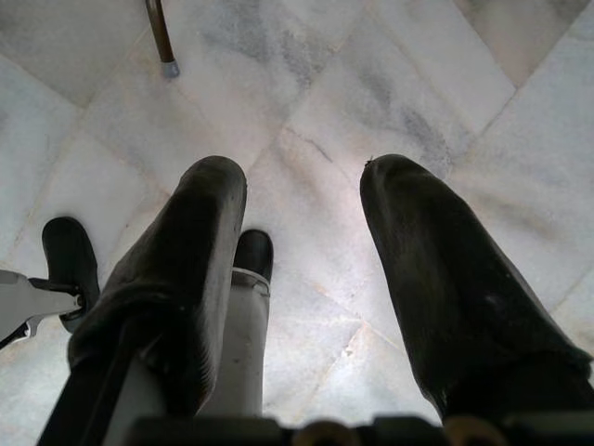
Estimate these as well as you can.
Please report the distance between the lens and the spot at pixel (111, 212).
624 mm

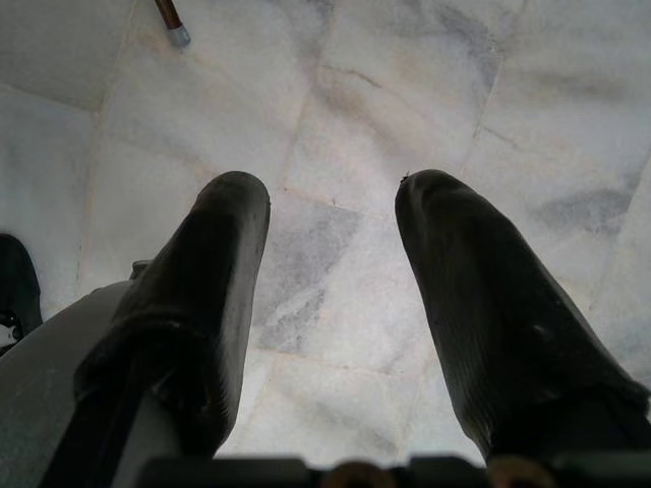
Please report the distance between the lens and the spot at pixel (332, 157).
642 mm

